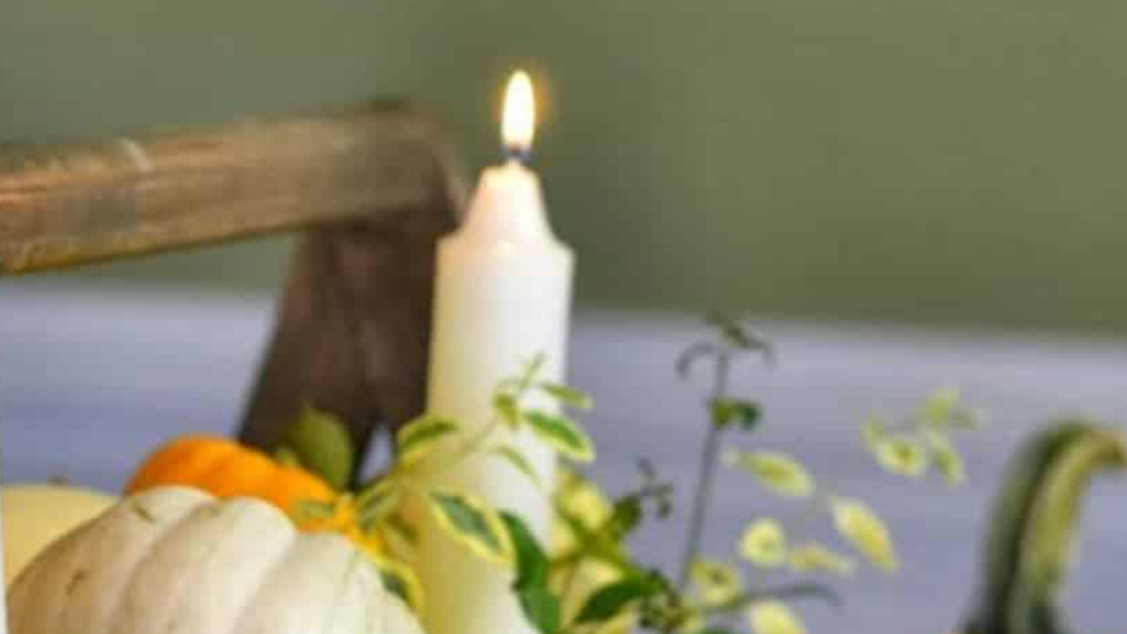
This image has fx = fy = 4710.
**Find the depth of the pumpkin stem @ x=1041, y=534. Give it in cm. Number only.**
124.3

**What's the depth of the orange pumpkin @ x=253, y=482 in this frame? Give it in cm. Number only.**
99.7

